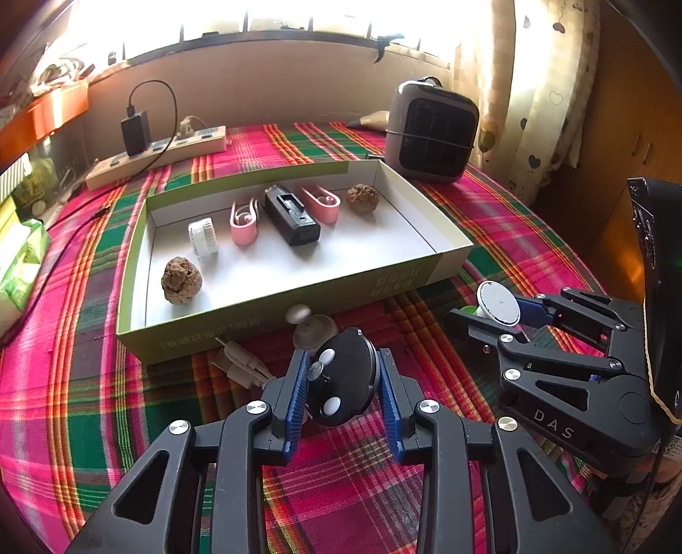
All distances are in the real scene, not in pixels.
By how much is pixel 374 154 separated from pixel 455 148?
5.30 inches

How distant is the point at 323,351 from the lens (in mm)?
119

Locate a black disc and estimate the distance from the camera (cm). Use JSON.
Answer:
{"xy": [345, 379], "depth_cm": 10.2}

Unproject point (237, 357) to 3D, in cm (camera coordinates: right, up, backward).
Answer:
(-5.3, -3.5, -12.5)

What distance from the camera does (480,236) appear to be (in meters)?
0.25

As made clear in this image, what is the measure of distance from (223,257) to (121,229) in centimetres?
14.4

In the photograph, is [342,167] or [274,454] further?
[342,167]

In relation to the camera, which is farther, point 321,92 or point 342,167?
point 321,92

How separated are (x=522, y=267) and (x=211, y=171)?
15.01 inches

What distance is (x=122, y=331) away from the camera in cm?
10.2

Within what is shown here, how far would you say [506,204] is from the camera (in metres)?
0.33

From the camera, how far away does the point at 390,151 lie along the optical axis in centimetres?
29.4

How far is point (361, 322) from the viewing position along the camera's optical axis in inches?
6.54

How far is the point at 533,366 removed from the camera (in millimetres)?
94

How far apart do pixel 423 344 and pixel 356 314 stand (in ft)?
0.16

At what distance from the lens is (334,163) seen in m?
0.24

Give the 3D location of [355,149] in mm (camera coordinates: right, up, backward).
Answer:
(24, 224, -376)

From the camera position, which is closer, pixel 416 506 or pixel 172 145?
pixel 416 506
